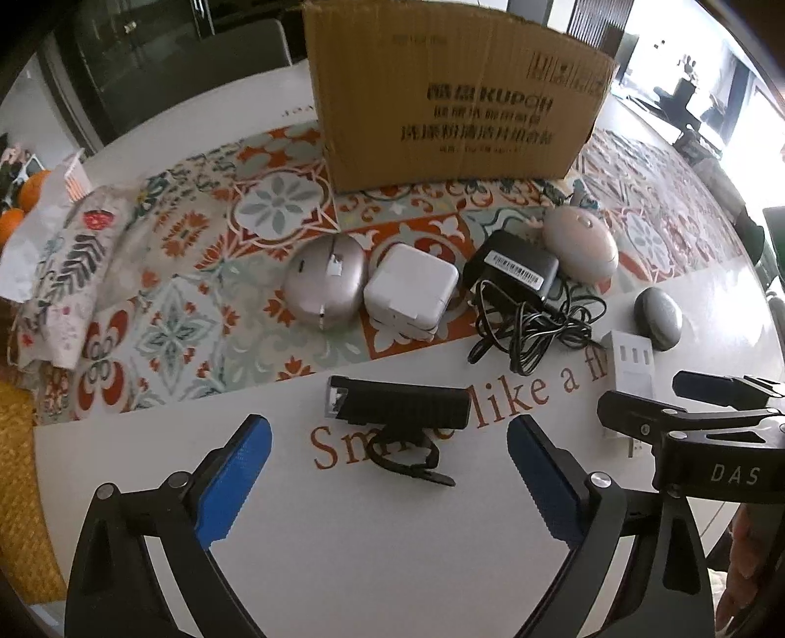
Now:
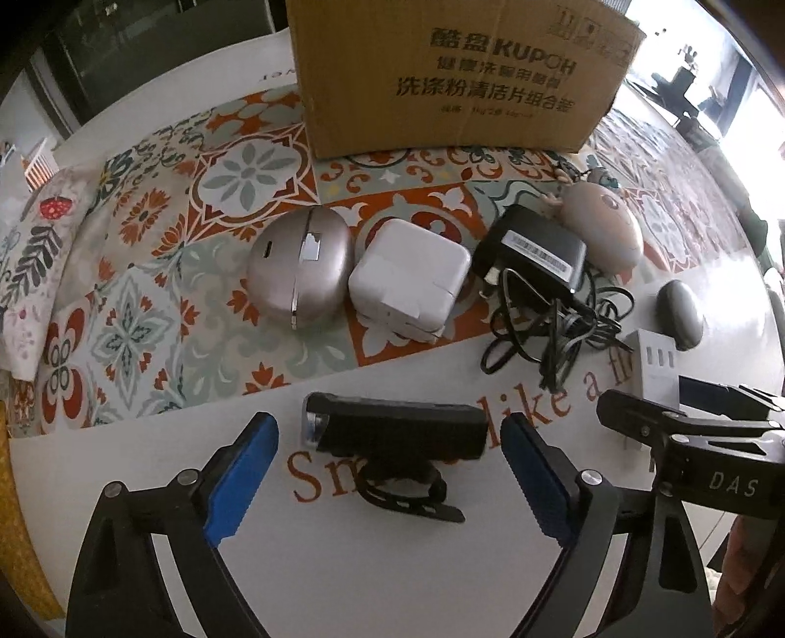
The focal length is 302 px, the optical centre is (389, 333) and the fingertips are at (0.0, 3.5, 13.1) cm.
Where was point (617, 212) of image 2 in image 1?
[592, 230]
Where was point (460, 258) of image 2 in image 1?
[450, 274]
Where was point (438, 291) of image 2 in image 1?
[432, 300]
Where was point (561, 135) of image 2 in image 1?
[547, 164]
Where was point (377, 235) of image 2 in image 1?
[386, 257]
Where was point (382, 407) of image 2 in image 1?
[387, 383]
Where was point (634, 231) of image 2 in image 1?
[609, 246]
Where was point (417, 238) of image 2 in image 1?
[417, 259]
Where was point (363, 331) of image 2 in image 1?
[374, 332]
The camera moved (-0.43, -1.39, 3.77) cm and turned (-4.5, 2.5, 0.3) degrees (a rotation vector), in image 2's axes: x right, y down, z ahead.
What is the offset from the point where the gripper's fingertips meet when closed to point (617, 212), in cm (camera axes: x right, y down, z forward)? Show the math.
In image 1: (592, 230)
Lens distortion: too large to triangulate
Depth by eye ~ 14.3 cm
Right of the camera ~ 14.9 cm
Down from the camera ~ -7.9 cm
Offset = (right, down, depth) - fingertips = (14.9, -7.9, 14.3) - (0.0, 3.5, 13.1) = (14.9, -11.4, 1.2) cm
Between the fingers? no
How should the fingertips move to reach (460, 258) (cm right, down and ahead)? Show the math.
In image 1: (450, 274)
Lens distortion: small
Corrected for the turn = (450, 274) rotated by (4.5, -2.5, -0.3) degrees = (437, 249)
Disparity in x = 437 - 460 = -23 px
Pixels from centre = 437 - 389 = 48 px
Depth = (focal length * move right - pixels from centre * move ahead) / disparity = (302 * (-0.43) - 48 * 3.77) / (-23) = (-129.86 - 180.96) / (-23) = -310.82 / (-23) = 13.5 cm
Right of the camera ~ 3.3 cm
Down from the camera ~ -3.5 cm
Offset = (right, down, depth) - fingertips = (3.3, -3.5, 13.5) - (0.0, 3.5, 13.1) = (3.3, -7.0, 0.4) cm
Between the fingers? no
